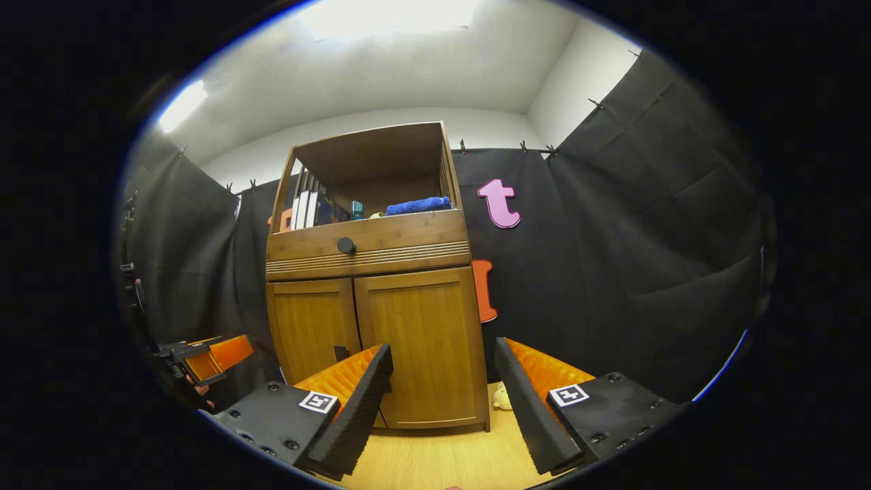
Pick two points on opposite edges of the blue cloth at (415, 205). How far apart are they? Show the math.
Real size ≈ 18.2 cm
Edges: (386, 208), (449, 202)
Size in pixels = sqrt((449 - 386)^2 + (208 - 202)^2) = 63 px
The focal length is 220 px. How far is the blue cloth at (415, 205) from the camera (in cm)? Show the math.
Distance = focal length * real size / size in pixels = 220 * 18.2 / 63 = 63.6 cm
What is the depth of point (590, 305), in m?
0.814
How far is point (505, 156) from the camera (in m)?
1.124
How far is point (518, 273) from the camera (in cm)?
92.1
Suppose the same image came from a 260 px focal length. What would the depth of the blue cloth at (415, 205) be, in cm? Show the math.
Distance = focal length * real size / size in pixels = 260 * 18.2 / 63 = 75.1 cm
